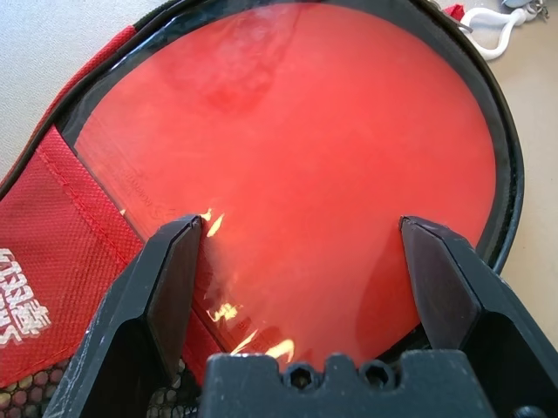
Of point x=444, y=64 and point x=311, y=268, which sits deeper in the scene?
Options: point x=311, y=268 | point x=444, y=64
point x=444, y=64
Of point x=293, y=17 and point x=81, y=173, which sits deeper in the scene?
Options: point x=293, y=17 | point x=81, y=173
point x=293, y=17
Distance from camera to point x=331, y=117: does it exceed 9 centimeters?
Options: Yes | No
Yes
